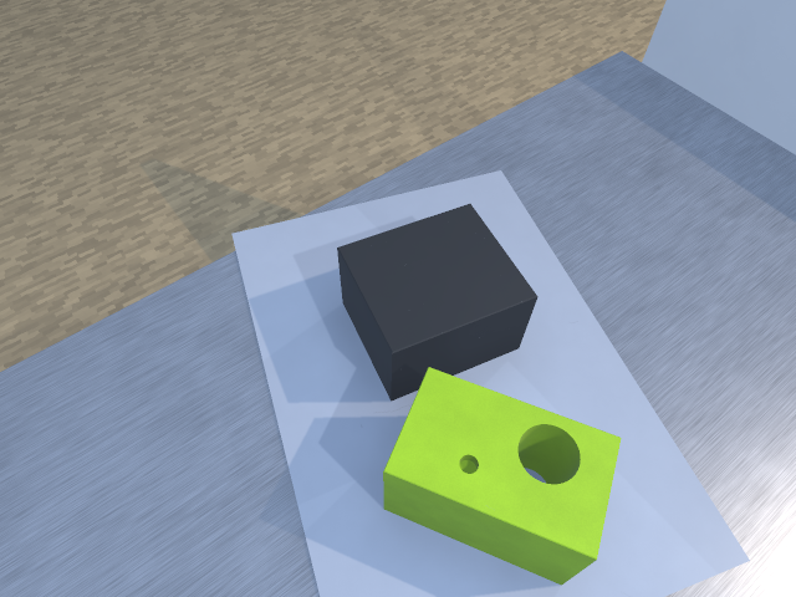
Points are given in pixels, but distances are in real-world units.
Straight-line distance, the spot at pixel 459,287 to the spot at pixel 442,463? 13 cm
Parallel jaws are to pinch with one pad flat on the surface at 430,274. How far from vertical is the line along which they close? 0 deg
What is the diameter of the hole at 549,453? 4 cm
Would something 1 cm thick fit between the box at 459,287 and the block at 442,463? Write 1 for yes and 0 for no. 1
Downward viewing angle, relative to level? 55 deg
